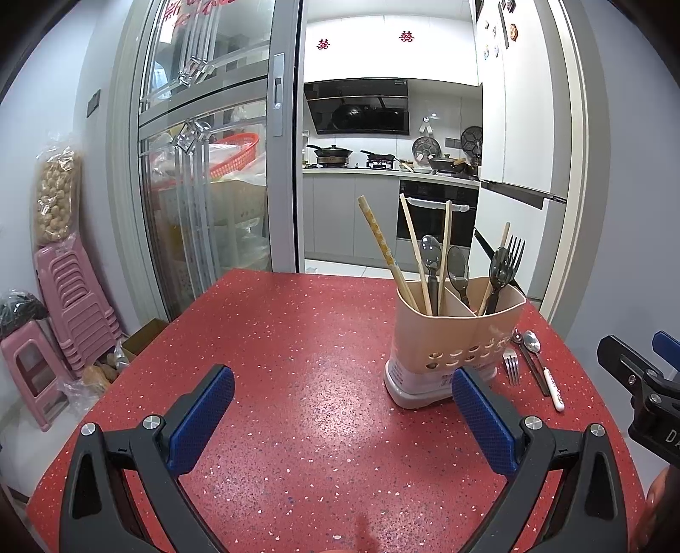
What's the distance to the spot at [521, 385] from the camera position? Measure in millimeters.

Around 295 millimeters.

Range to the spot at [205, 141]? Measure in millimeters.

Somewhere near 584 millimeters.

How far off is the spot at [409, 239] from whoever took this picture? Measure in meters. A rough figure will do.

Looks like 1.92 meters.

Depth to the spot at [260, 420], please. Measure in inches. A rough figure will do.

Roughly 10 inches.

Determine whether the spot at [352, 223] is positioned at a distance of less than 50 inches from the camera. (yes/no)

No.

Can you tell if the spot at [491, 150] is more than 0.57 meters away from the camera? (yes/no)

Yes.

